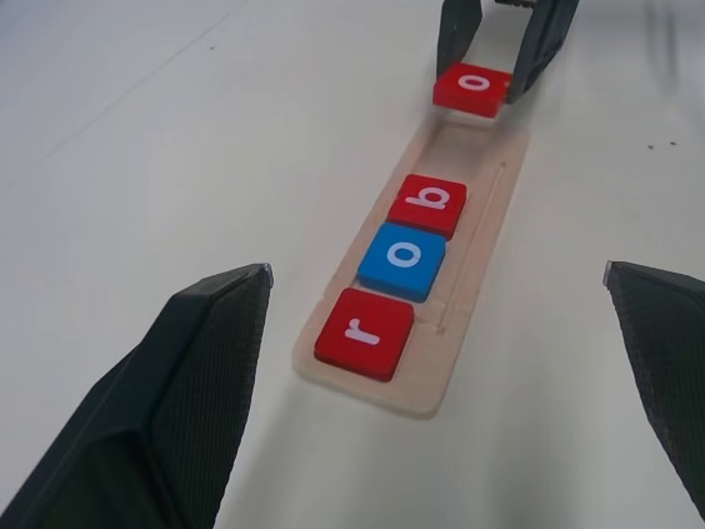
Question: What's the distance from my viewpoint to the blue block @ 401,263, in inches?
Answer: I'd say 8.0 in.

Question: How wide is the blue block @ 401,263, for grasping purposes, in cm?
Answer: It's about 3.1 cm across.

